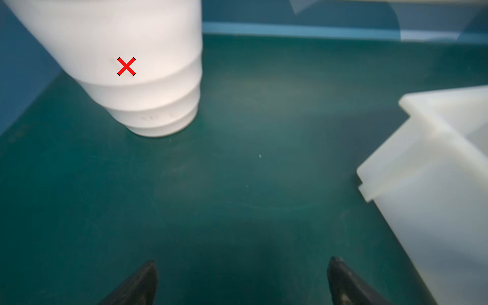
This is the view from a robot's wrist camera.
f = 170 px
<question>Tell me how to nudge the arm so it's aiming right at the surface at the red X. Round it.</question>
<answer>Left: 0.07 meters, up: 0.09 meters.</answer>
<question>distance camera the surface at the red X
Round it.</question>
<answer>0.11 meters.</answer>
